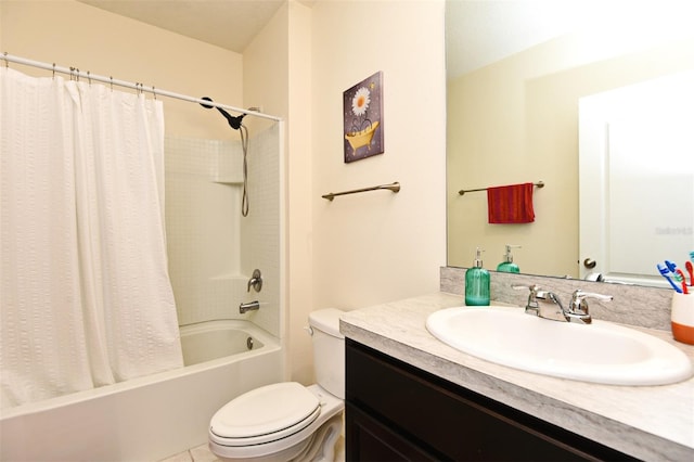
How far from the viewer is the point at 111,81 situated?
4.46ft

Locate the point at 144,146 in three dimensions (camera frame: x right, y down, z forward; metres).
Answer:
(-0.96, -0.40, 1.49)

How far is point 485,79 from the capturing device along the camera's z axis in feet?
3.72

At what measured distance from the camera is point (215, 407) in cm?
155

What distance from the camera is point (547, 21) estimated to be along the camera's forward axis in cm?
97

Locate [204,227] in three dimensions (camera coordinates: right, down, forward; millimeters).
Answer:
(-1045, -28, 2291)

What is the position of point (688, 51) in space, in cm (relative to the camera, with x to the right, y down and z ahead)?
(80, -42, 73)

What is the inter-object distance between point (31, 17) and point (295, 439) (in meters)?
2.68

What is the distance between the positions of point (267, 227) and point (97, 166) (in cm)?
91

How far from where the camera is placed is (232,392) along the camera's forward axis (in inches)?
63.4

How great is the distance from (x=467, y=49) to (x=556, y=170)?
57 cm

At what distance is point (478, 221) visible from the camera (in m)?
1.12

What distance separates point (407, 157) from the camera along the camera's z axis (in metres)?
1.35

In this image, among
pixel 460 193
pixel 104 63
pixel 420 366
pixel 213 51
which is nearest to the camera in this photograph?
pixel 420 366

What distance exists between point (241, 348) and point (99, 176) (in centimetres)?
134

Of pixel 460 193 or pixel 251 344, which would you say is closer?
pixel 460 193

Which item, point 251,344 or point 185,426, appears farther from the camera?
point 251,344

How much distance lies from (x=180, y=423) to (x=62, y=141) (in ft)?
4.42

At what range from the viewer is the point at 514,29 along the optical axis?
3.46 ft

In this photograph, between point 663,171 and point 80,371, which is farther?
point 80,371

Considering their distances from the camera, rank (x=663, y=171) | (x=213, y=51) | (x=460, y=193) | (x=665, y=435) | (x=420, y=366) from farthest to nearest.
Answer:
(x=213, y=51), (x=460, y=193), (x=663, y=171), (x=420, y=366), (x=665, y=435)

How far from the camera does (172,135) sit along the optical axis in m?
2.21

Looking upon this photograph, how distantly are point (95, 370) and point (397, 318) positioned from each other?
4.57 ft
